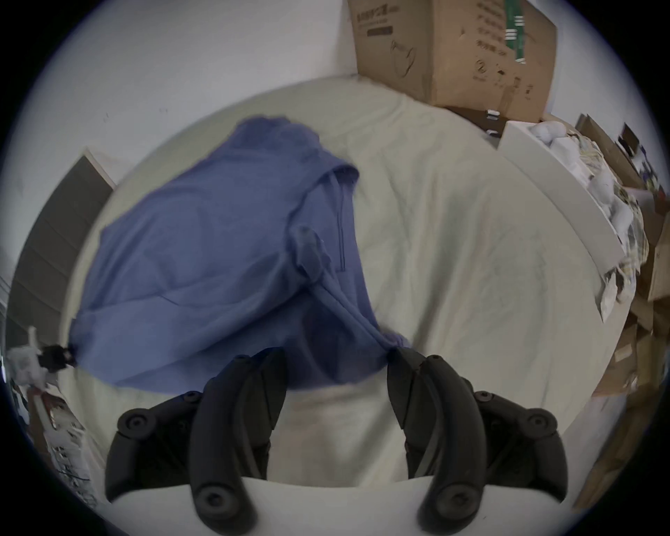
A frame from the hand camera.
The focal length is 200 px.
Is distance camera to the spot at (333, 96) smaller than 20cm?
Answer:
No
Determine whether the spot at (311, 408) is positioned farther from the camera than the spot at (271, 109).
Answer:
No
Next, the distance between the spot at (333, 96) and the spot at (311, 408). In cm, please. Number only.
Answer:
58.2
Where along the depth axis is the spot at (454, 238), counting from the camera? In cm, please. Number only.
Answer:
15.3
Estimate depth: the spot at (176, 376). In cm, please. Number only.
Answer:
11.7
Tell me the distance between the spot at (257, 251) and the spot at (349, 316). In cm, please. Number only.
Answer:
10.0
